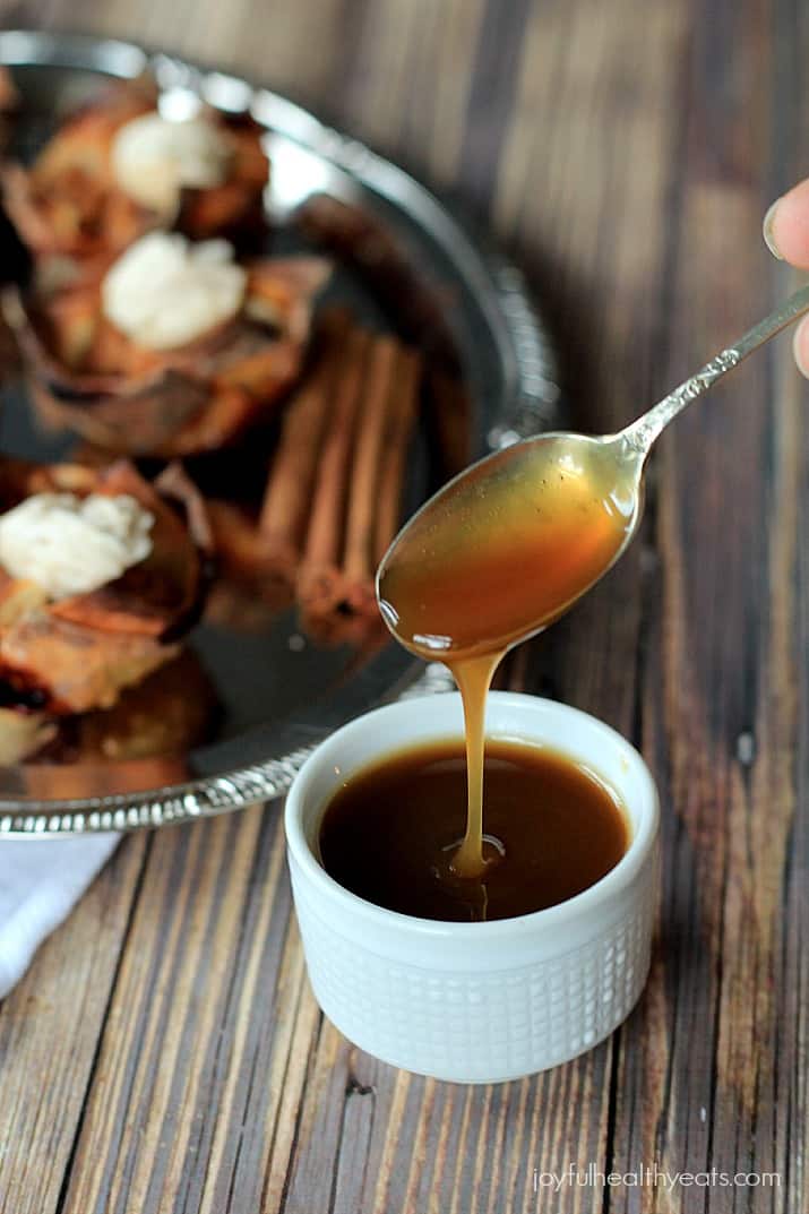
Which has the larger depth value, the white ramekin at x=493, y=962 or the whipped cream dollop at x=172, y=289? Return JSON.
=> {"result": "whipped cream dollop"}
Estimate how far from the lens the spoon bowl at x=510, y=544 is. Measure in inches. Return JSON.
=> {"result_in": 17.3}
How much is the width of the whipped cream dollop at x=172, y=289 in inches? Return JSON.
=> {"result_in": 1.4}
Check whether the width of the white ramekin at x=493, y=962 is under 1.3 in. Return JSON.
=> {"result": false}
